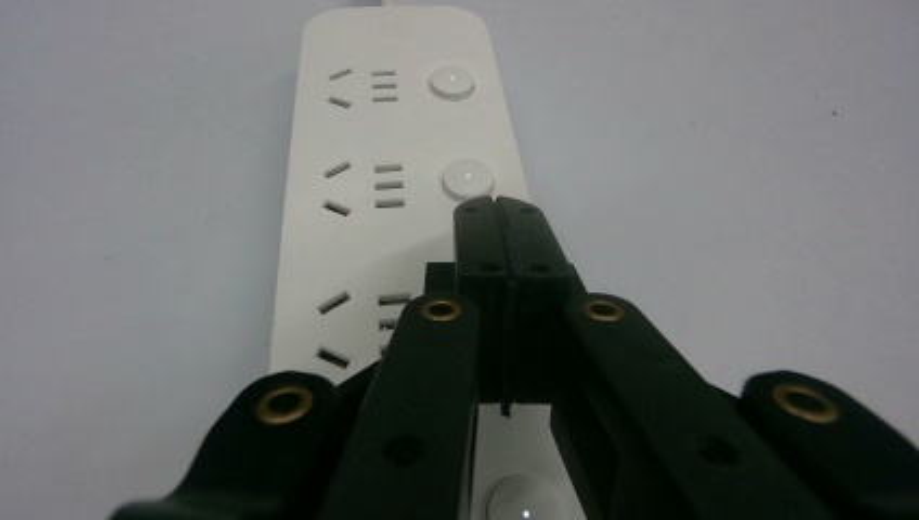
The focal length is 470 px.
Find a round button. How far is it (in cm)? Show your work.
Location: (451, 79)
Opposite edges: (430, 83), (473, 83)
Size in pixels = 473 - 430 = 43 px
Actual size: about 1.4 cm
Depth = focal length * actual size / size in pixels = 470 * 1.4 / 43 = 15.3 cm
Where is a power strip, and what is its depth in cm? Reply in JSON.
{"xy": [404, 146], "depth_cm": 13.9}
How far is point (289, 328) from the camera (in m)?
0.107
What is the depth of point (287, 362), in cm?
10.3
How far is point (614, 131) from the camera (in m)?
0.196
